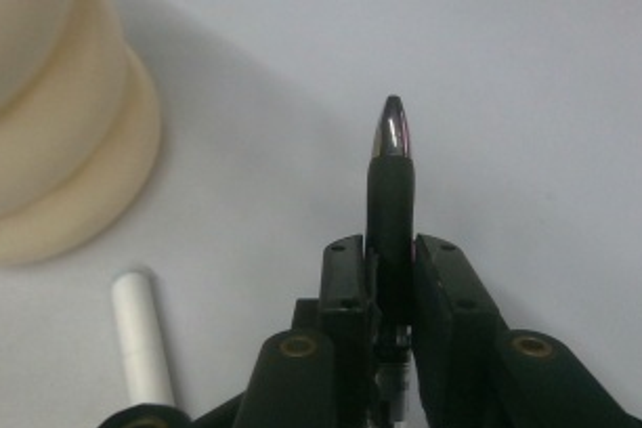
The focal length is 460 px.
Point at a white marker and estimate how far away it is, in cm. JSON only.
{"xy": [145, 361], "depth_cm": 15.2}
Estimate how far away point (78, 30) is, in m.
0.119
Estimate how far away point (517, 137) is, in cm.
18.7
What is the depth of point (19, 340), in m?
0.155
